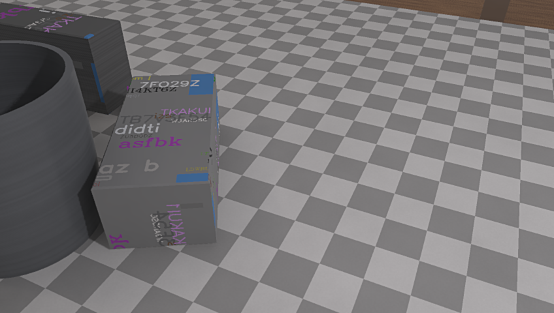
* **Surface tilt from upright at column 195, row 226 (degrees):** 0°
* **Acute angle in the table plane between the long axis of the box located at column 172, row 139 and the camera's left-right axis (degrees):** 85°
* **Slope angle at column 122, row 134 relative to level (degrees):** 0°
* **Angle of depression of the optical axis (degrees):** 37°
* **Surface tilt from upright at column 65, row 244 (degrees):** 8°
